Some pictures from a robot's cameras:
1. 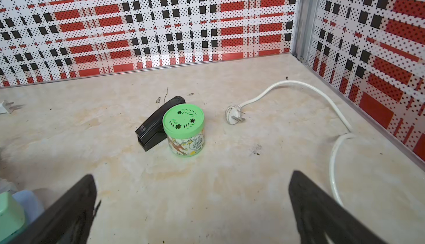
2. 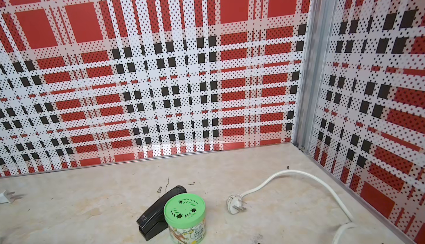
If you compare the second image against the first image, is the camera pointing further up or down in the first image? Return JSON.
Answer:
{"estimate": "down"}
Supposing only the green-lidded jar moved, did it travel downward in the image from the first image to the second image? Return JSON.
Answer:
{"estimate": "yes"}
